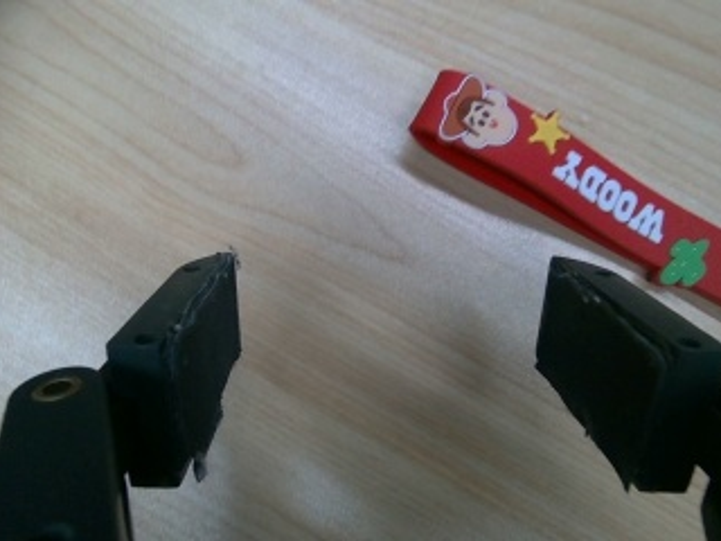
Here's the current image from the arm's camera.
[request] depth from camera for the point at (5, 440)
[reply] 54 mm
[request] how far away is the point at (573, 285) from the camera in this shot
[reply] 87 mm
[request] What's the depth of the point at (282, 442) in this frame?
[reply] 114 mm
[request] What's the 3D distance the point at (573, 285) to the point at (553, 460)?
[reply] 52 mm
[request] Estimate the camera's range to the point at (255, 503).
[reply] 111 mm
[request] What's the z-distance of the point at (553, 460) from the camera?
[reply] 117 mm
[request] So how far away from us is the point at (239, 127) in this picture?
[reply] 126 mm
